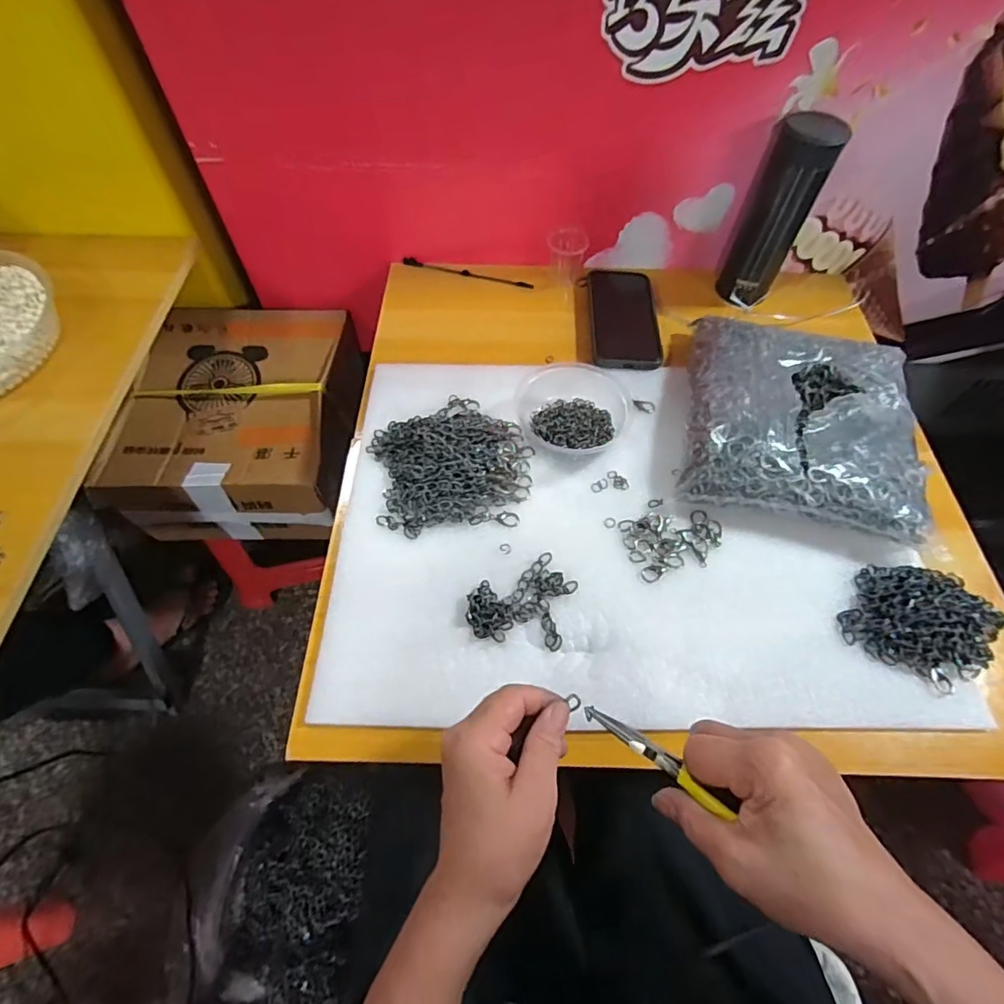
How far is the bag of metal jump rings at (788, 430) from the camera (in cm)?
52.8
